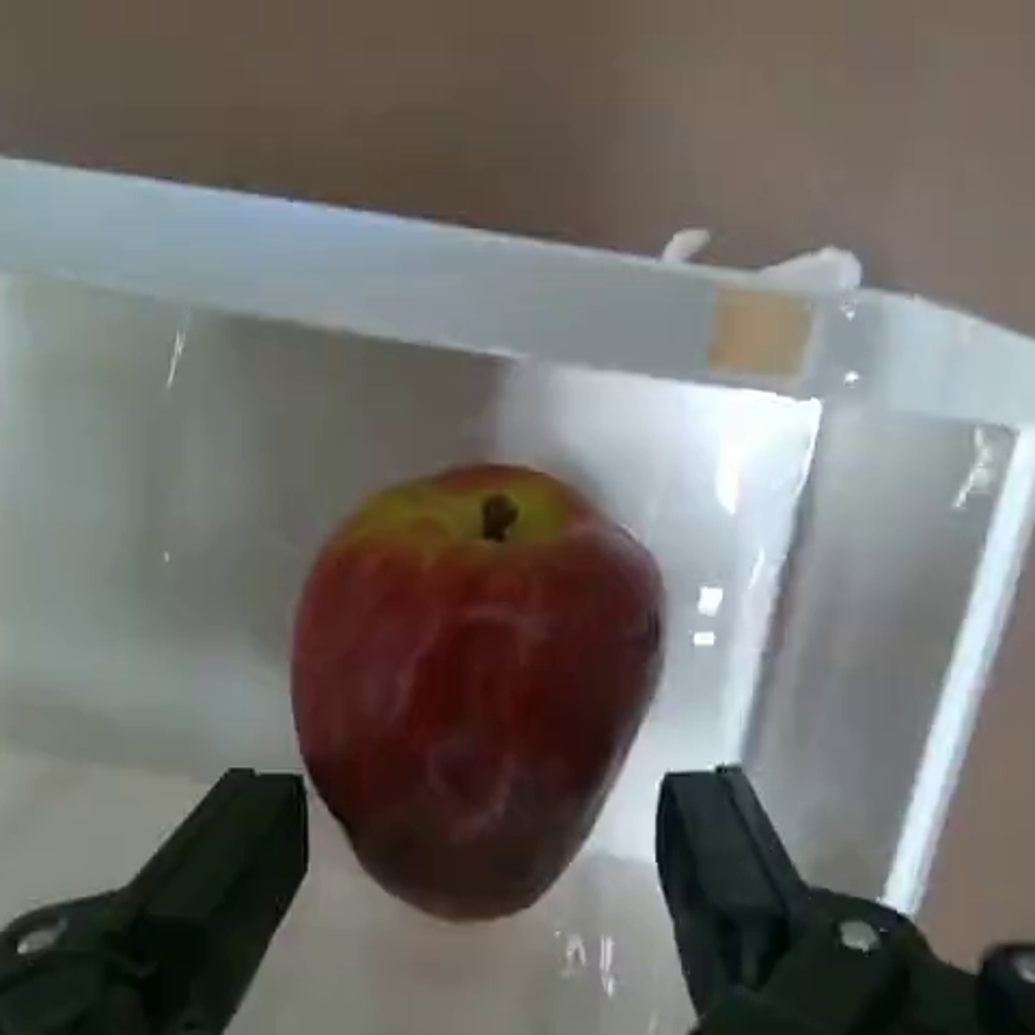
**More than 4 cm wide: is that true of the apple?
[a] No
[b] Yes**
[b]

